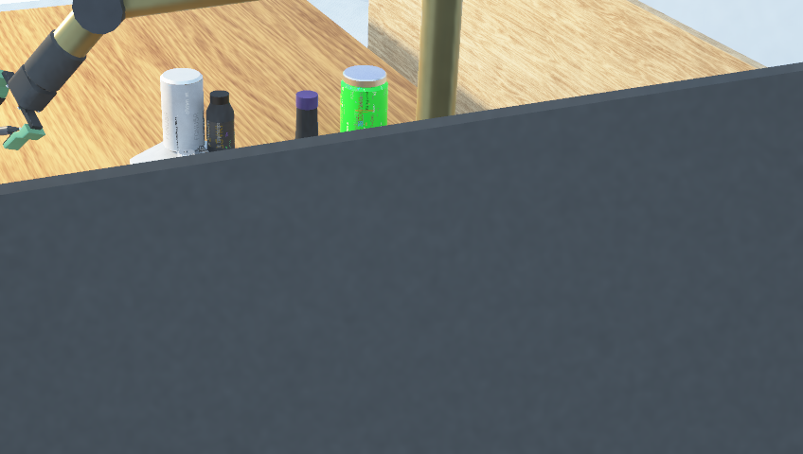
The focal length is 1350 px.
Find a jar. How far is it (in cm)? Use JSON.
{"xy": [364, 97], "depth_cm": 234.1}
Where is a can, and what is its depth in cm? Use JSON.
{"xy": [182, 109], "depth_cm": 210.1}
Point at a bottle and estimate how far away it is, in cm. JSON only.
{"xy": [220, 122], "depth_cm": 210.4}
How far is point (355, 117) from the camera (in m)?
2.360
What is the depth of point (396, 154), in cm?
118.8
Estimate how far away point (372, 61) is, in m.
2.826
